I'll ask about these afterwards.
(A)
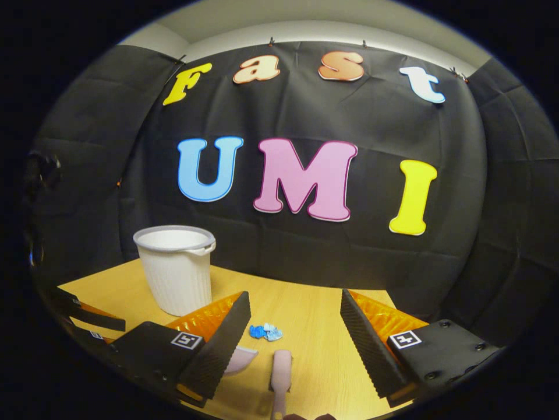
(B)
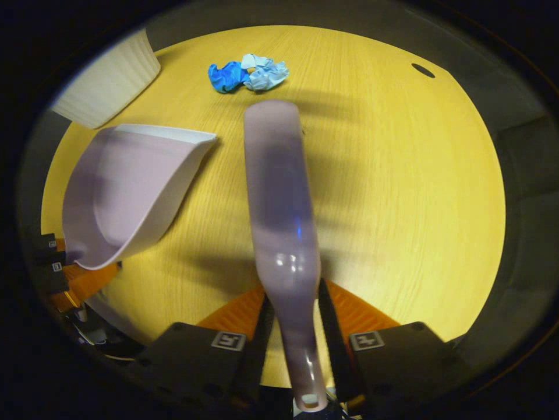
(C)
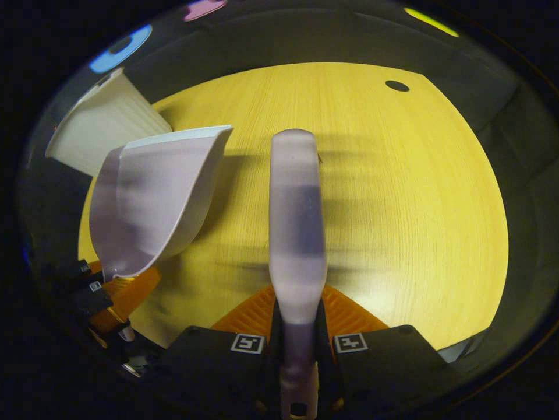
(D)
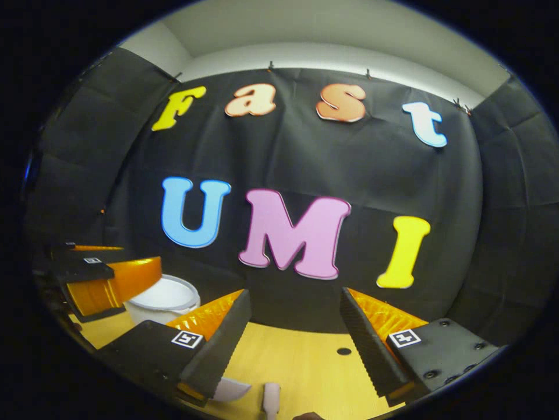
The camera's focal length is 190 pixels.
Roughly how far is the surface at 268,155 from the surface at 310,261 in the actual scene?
roughly 30.7 cm
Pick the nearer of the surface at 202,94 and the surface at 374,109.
The surface at 374,109 is closest.
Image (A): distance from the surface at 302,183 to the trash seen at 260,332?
Close to 51.2 cm.
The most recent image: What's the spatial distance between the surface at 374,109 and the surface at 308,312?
They're about 66.5 cm apart.
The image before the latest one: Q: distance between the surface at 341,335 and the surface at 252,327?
Around 4.5 cm.
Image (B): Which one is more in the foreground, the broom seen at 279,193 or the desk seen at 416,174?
The broom is closer to the camera.
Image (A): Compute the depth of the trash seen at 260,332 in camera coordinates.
It's about 33.9 cm away.
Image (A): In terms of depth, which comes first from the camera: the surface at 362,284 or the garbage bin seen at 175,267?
It looks like the garbage bin seen at 175,267 is nearer.
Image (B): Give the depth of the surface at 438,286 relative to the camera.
It's about 12.5 cm away.
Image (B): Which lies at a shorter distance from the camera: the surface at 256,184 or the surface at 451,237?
The closer one is the surface at 256,184.
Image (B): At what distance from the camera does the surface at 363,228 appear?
I'd estimate 13.9 cm.
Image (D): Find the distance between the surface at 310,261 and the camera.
About 41.0 cm.
